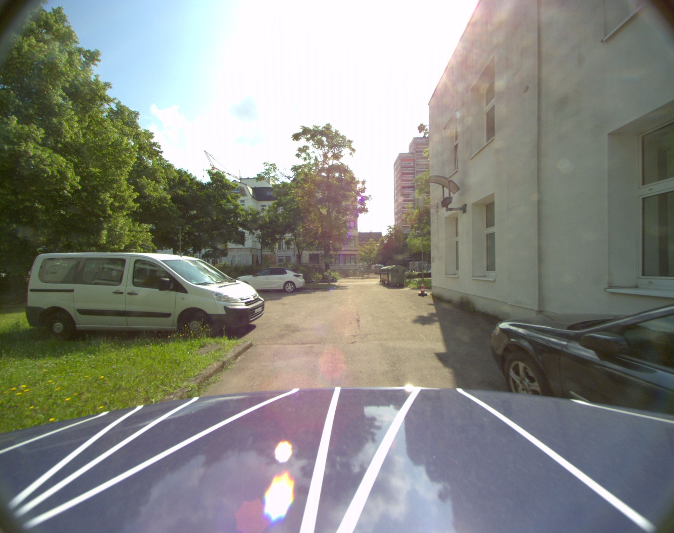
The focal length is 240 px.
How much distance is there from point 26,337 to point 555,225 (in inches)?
418

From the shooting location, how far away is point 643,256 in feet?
10.1

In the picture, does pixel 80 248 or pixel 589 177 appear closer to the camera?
pixel 589 177

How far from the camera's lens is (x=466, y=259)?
8.00 meters

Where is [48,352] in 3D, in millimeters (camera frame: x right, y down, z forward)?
(-5217, 1498, 4259)

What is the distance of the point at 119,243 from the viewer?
10957mm

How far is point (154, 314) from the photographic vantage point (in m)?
4.68

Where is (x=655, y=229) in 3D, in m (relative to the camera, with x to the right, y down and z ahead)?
(3.96, -0.49, 2.95)

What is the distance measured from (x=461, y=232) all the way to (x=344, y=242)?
11.4 metres

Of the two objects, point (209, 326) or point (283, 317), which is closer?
point (209, 326)

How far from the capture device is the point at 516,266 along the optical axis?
19.6 ft

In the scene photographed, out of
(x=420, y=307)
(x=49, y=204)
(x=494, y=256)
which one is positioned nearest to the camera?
(x=494, y=256)

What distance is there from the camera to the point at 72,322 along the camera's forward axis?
4.71 meters

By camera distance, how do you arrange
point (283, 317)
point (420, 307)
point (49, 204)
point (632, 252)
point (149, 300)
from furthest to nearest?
point (49, 204)
point (420, 307)
point (283, 317)
point (149, 300)
point (632, 252)

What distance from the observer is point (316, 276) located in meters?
22.7

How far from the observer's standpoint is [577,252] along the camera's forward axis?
3877 millimetres

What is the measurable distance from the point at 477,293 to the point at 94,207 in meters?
15.2

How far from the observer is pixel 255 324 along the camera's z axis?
5.54 m

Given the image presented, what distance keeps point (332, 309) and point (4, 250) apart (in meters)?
11.9

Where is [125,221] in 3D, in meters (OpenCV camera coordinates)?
(-11.59, -2.58, 12.91)

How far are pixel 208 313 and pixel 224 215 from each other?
17.6 m

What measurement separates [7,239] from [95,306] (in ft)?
26.0

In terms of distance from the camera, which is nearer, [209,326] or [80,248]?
[209,326]
